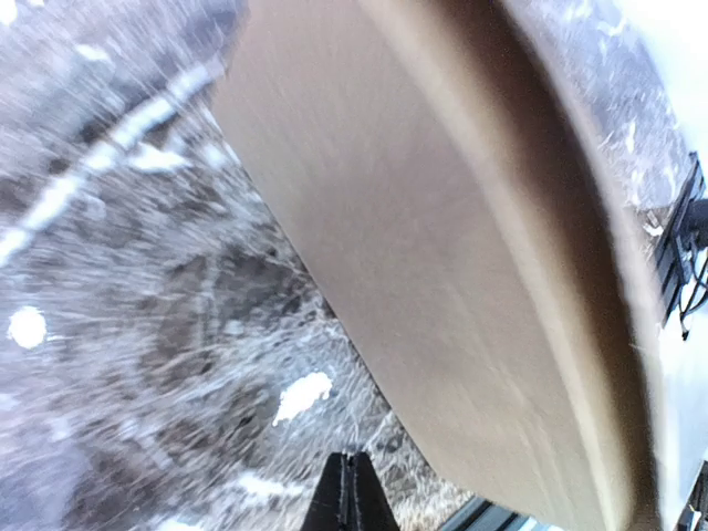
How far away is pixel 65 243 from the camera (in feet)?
0.339

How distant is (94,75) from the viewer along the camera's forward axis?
10.8cm

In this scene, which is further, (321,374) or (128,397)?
(321,374)

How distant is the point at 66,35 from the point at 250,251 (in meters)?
0.119

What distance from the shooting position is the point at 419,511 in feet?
0.492

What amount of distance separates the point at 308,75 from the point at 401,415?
0.124 metres

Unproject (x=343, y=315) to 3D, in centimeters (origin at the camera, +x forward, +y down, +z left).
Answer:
(13.3, 1.7, 0.0)

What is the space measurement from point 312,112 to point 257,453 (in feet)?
0.373

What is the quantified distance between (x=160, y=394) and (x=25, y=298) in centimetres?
5.8

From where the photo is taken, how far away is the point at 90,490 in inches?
3.82

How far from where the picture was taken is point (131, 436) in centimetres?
10.7

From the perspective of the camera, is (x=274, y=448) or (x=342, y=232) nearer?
(x=342, y=232)

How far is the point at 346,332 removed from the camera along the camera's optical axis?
13.9 centimetres

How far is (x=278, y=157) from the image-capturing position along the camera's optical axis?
105 millimetres

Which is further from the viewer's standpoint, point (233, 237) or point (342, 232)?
point (233, 237)

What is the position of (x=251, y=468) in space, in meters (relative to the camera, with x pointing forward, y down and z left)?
(0.123, 0.074, 0.034)

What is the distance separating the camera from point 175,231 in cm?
12.0
